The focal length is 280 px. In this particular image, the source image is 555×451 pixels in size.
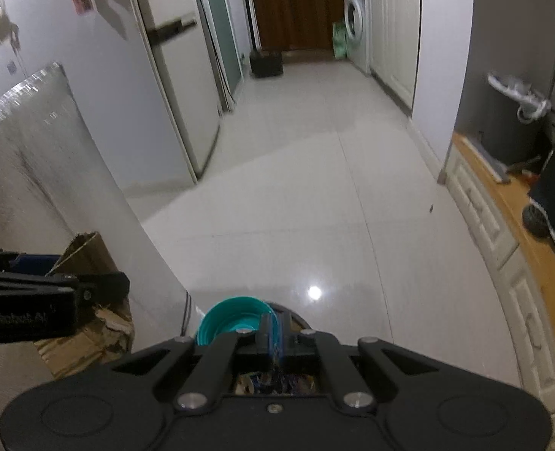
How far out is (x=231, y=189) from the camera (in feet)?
3.873

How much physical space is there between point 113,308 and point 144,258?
48.1cm

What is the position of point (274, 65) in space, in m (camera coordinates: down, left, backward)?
(-1.306, 0.027, -2.054)

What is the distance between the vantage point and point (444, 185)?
105.8 centimetres

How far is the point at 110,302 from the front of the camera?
0.149m

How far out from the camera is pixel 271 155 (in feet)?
4.302

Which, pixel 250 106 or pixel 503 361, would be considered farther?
pixel 250 106

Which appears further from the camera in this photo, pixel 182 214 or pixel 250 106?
pixel 250 106

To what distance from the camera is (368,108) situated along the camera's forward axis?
158.1 centimetres

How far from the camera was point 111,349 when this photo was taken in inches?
5.56

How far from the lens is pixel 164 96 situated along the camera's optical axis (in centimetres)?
91.9

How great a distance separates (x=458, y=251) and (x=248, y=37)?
2447 millimetres

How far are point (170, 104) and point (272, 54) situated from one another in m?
1.419

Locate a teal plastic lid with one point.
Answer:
[229, 320]

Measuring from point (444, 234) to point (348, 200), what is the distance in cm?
38.5

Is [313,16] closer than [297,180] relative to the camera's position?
No

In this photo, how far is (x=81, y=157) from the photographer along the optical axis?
39.1 centimetres

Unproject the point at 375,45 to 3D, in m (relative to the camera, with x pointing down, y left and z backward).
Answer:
(-1.305, -0.688, -1.651)
